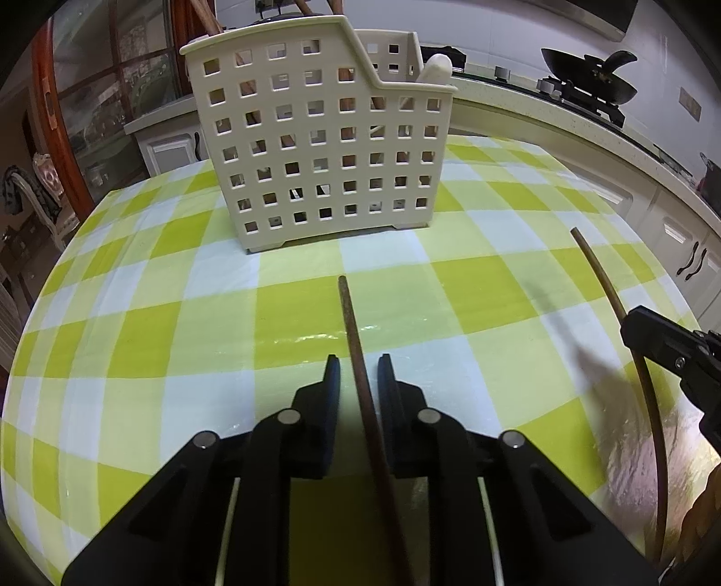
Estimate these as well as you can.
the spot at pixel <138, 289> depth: 17.1 centimeters
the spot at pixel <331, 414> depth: 8.6 centimeters
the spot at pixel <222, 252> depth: 19.3 centimeters
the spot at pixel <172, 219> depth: 23.2 centimeters
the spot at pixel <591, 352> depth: 13.1 centimeters
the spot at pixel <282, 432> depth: 7.0 centimeters
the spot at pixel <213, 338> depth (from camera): 14.5 centimeters
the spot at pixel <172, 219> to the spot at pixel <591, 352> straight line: 37.7 centimeters
